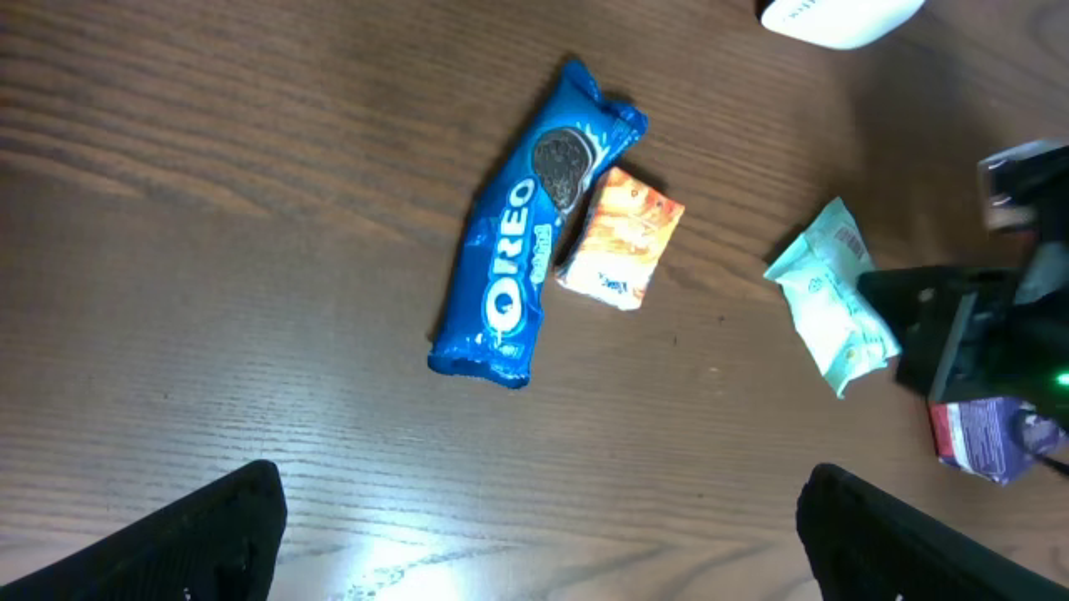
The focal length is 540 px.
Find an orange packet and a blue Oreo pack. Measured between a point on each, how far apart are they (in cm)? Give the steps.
Orange packet: at (632, 219), depth ≈ 31.6 cm
Blue Oreo pack: at (588, 127), depth ≈ 30.6 cm
Difference across the image ≈ 5.7 cm
Depth difference = 31.6 − 30.6 = 1.0 cm
Distance = √(difference across the image² + depth difference²) = √(5.7² + 1.0²) = 5.8 cm
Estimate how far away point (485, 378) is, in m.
0.326
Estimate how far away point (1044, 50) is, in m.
0.442
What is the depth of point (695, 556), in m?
0.389
